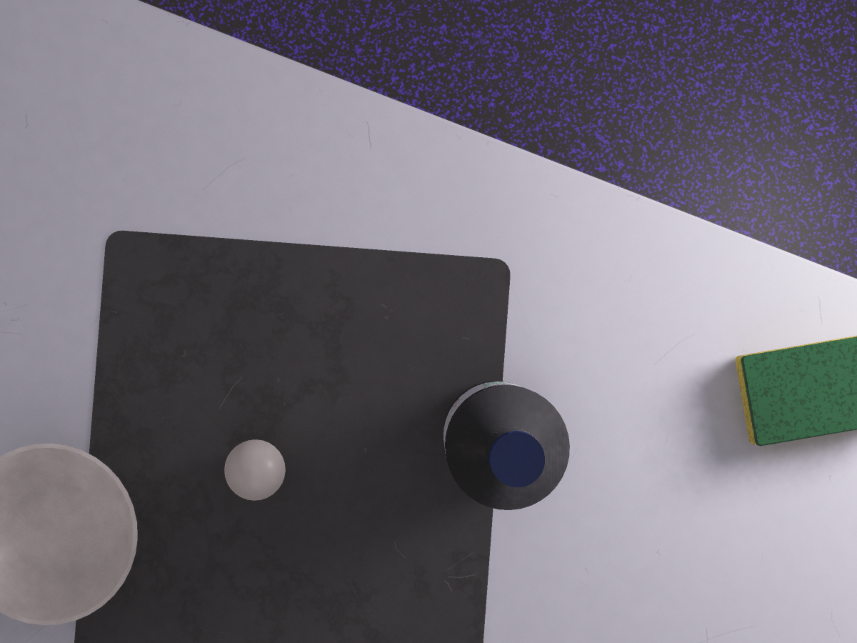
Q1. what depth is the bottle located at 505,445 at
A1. 0.93 m

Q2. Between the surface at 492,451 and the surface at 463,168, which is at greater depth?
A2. the surface at 463,168

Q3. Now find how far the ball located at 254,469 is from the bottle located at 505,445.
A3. 0.31 m

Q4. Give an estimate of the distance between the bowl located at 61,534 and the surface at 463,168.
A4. 0.39 m

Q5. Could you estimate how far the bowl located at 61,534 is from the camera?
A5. 1.23 m

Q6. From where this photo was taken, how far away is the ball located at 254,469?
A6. 1.19 m

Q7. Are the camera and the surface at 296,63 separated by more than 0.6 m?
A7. yes

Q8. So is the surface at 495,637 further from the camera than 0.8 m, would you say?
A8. yes

